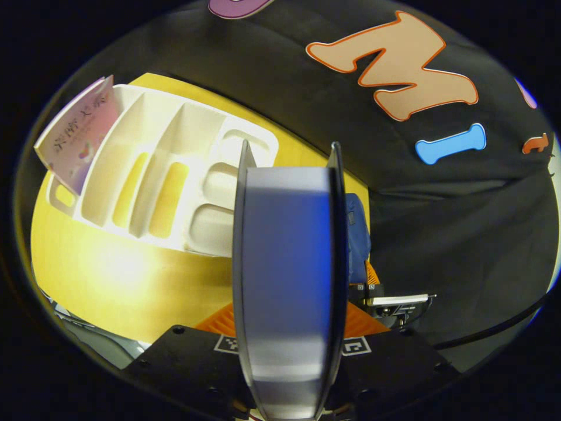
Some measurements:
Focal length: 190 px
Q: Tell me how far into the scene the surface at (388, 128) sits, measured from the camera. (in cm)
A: ~40.5cm
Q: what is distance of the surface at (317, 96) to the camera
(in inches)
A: ~15.0in
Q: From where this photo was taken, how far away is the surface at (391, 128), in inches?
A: ~15.7in
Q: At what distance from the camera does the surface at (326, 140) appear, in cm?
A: ~56.2cm
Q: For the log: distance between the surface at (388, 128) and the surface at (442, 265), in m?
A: ~0.759m
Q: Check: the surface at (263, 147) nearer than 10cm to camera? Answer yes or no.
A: no
